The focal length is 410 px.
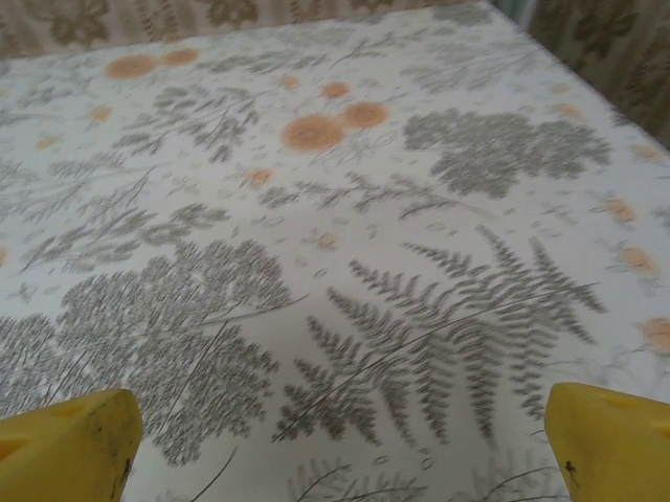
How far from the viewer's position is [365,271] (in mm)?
203

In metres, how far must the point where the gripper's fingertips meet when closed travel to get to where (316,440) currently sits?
0.072

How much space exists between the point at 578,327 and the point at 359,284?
100 mm

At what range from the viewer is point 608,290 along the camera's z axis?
0.635 feet

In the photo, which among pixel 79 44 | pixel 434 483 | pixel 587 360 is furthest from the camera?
pixel 79 44

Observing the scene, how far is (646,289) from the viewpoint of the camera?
194 millimetres

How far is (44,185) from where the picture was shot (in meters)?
0.246

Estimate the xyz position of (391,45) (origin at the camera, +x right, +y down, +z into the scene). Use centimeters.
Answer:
(4.6, -17.8, 35.2)

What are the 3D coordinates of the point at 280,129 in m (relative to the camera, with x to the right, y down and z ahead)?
(-0.039, -0.083, 0.278)

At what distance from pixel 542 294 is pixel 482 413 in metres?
0.068

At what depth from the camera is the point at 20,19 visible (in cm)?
35.8

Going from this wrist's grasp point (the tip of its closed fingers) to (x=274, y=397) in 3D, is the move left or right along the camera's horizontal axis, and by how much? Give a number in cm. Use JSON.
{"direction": "left", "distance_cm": 2.7}

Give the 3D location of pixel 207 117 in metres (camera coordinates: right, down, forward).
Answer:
(-0.092, -0.094, 0.288)

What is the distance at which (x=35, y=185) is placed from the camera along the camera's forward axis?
246 millimetres

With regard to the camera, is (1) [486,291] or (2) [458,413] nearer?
(2) [458,413]

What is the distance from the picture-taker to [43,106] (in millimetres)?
300

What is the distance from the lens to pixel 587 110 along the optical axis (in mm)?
287

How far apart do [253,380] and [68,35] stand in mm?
391

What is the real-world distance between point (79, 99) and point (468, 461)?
1.141 feet

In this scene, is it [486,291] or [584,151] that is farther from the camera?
[584,151]

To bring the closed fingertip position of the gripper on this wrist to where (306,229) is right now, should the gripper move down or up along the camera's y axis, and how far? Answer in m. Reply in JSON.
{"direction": "up", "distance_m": 0.047}

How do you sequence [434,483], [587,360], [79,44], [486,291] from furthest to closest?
[79,44] > [486,291] > [587,360] > [434,483]

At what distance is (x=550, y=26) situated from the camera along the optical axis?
39.9cm

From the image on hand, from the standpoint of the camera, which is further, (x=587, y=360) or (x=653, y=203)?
(x=653, y=203)

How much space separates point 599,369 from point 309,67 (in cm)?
28.7

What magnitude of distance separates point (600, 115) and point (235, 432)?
0.305 metres

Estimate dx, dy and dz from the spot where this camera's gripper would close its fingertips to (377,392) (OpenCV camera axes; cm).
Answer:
(1.5, 2.2, 7.2)
